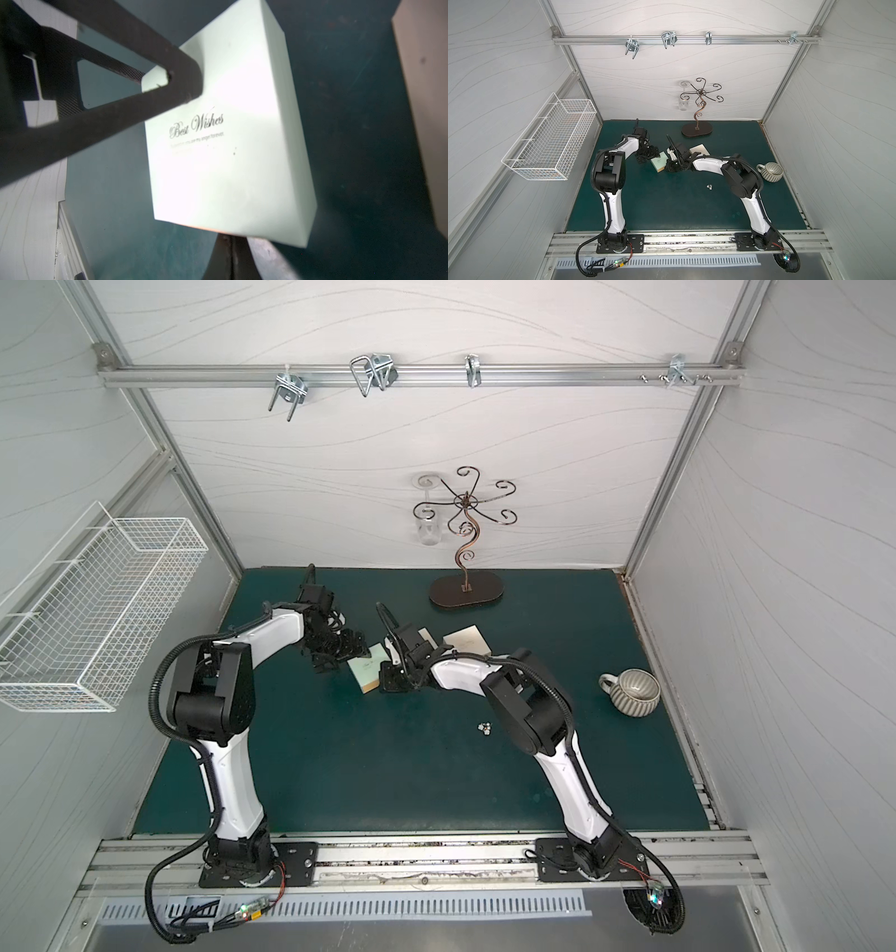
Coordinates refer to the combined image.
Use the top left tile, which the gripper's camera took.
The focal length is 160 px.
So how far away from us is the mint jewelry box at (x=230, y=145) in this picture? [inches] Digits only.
2.9
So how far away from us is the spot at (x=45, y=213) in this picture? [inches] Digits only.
16.5
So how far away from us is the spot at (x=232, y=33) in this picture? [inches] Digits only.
2.9
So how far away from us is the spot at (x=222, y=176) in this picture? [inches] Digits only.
2.9
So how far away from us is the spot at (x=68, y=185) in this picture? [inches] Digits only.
15.2
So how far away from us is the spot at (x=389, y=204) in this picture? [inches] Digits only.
2.7
